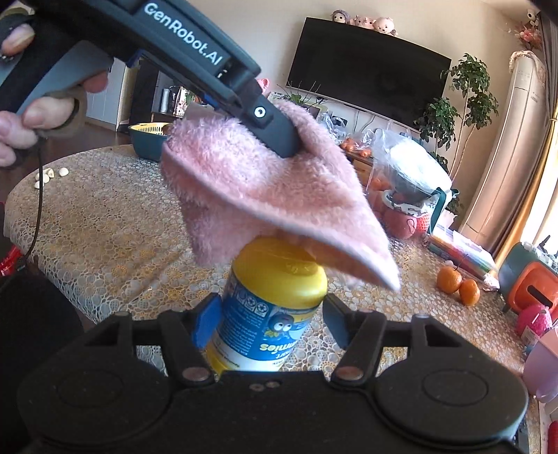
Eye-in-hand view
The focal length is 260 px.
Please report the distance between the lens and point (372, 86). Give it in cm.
156.4 cm.
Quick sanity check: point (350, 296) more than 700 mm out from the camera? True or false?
False.
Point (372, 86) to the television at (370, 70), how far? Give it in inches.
5.3 in.
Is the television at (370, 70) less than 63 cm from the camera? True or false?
False.
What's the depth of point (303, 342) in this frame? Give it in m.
0.242 m.
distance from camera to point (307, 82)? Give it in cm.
176.9 cm.
